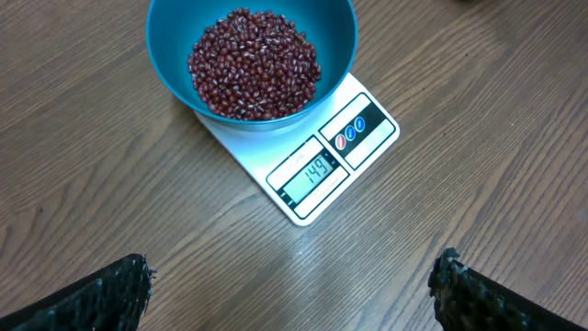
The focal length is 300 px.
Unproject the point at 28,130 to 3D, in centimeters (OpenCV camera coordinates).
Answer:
(-27.5, -3.8, 30.5)

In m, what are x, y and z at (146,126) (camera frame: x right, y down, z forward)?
(-0.158, -0.043, 0.314)

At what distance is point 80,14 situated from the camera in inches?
13.43

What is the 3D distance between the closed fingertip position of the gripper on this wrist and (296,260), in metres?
0.205

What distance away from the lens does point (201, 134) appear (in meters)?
0.316

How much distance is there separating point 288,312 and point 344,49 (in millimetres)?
245

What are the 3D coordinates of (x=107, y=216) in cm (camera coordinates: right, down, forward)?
(-18.3, 4.9, 28.9)

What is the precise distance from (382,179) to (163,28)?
9.85 inches

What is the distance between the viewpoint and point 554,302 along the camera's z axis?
299 mm

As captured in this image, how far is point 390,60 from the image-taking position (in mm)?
354

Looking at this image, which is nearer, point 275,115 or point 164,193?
point 275,115

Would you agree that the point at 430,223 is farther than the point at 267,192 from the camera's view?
Yes

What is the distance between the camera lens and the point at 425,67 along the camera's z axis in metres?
0.355

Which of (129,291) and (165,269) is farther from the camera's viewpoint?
(165,269)

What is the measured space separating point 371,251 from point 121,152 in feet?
0.900

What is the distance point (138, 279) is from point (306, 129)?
230 millimetres

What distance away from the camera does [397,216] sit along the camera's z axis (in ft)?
1.015

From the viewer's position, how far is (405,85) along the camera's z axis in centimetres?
34.7

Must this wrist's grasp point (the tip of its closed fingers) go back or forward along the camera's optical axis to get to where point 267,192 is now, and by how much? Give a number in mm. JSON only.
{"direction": "forward", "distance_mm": 193}

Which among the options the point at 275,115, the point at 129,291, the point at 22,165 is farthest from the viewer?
the point at 22,165

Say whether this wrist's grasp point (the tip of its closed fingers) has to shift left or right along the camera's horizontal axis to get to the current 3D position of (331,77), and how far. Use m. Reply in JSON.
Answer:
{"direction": "right", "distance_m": 0.033}

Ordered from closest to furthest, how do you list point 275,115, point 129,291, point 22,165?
point 129,291 < point 275,115 < point 22,165

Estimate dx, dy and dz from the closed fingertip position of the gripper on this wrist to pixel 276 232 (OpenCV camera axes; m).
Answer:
(-0.018, 0.031, 0.201)

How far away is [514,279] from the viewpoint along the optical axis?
0.302m

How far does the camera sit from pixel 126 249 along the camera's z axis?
0.929ft

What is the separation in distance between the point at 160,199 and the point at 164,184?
0.050ft

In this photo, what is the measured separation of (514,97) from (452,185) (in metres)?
0.143
